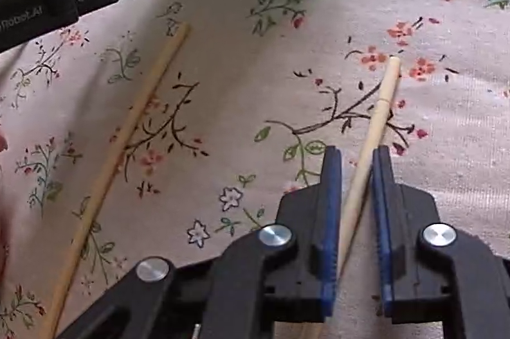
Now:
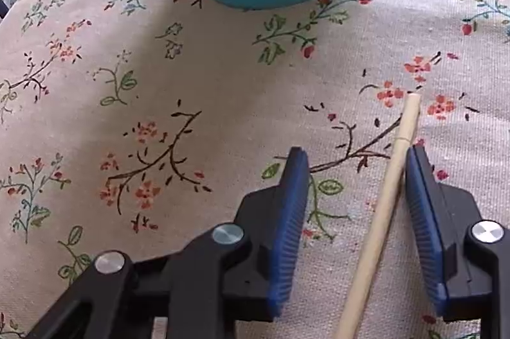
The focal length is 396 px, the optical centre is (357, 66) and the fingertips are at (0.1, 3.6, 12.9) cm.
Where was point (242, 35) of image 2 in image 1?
[237, 10]
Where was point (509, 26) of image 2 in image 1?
out of view
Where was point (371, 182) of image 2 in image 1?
[354, 141]
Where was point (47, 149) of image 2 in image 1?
[60, 128]
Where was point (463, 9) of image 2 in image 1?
out of view
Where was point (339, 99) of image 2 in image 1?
[326, 65]
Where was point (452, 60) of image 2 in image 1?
[433, 25]
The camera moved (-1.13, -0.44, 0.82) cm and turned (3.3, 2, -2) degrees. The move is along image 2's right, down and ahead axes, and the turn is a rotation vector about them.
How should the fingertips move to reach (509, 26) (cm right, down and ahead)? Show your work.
Match in image 1: out of view, so can't triangulate
Depth ≈ 15.9 cm
Right of the camera ≈ 6.5 cm
Down from the camera ≈ -1.7 cm
From the fingertips = (right, down, depth) - fingertips = (6.5, -1.7, 15.9) - (0.1, 3.6, 12.9) = (6.4, -5.3, 3.0) cm
Would closing now pinch that exact spot? no
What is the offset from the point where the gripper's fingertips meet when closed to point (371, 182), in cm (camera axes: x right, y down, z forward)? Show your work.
Match in image 1: (354, 141)
Lens distortion: small
With the camera's turn undone = (354, 141) rotated by (-3.3, -2, 2) degrees = (337, 165)
Parallax in x = 337 - 371 = -34 px
Pixels from centre = 337 - 357 = -20 px
Depth = (focal length · move right - pixels from centre · move ahead) / parallax = (396 · (-1.13) - (-20) · 0.82) / (-34) = (-447.48 - (-16.4)) / (-34) = -431.08 / (-34) = 12.7 cm
Right of the camera = (x - centre x) · depth / focal length = (371 - 357) · 12.7 / 396 = 0.4 cm
Down from the camera = (y - centre y) · depth / focal length = (182 - 66) · 12.7 / 396 = 3.7 cm
From the fingertips = (right, down, depth) - fingertips = (0.4, 3.7, 12.7) - (0.1, 3.6, 12.9) = (0.3, 0.1, -0.2) cm
Would closing now pinch that exact spot? yes
